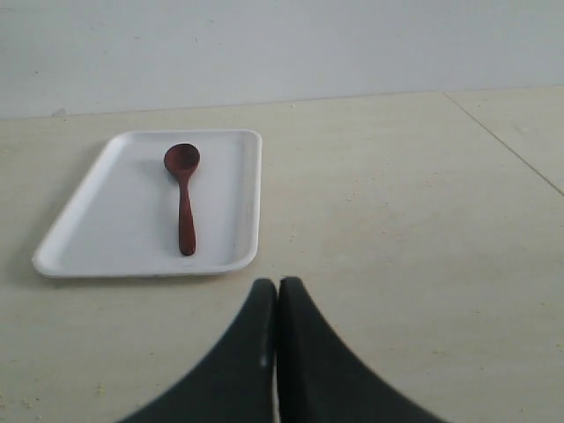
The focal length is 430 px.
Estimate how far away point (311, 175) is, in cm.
50.7
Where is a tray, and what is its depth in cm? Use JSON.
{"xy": [115, 228], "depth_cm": 42.7}
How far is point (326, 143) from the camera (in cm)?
57.2
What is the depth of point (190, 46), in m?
0.614
